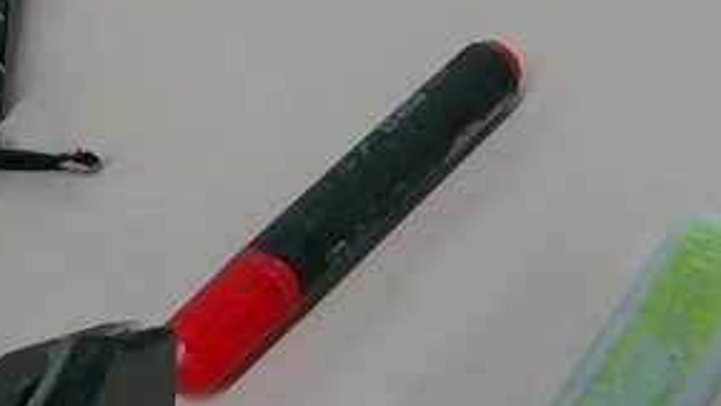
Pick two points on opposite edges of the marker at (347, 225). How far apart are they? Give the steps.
True size ≈ 1.9 cm
Opposite edges: (311, 186), (371, 250)
Size in the image = √((371 - 311)² + (250 - 186)²) = 88 px
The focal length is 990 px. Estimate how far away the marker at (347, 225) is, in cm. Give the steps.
Distance = focal length × true size / size in the image = 990 × 1.9 / 88 = 21.4 cm
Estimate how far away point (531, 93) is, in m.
0.258
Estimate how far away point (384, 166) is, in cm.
22.3
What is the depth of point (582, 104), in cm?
25.5
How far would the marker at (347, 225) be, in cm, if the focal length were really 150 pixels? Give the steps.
Distance = focal length × true size / size in the image = 150 × 1.9 / 88 = 3.2 cm
